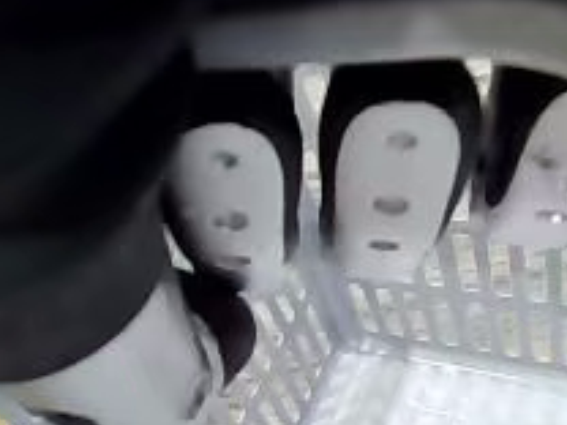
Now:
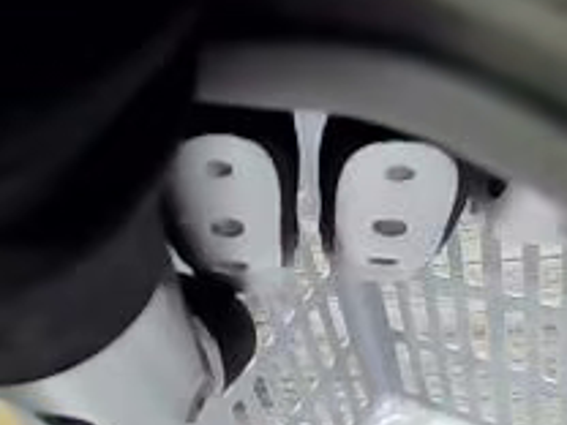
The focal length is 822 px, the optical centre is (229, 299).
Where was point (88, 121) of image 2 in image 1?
on the gripper
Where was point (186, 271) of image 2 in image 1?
on the gripper
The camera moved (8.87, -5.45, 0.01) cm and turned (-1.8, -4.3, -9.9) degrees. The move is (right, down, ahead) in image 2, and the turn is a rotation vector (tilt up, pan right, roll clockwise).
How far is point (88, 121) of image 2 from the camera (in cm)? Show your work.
Same point in image 1: it moves with the camera, so can't triangulate
Depth by eye ≈ 6.3 cm
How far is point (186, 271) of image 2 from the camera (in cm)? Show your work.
Same point in image 1: it moves with the camera, so can't triangulate
Depth by eye ≈ 10.6 cm
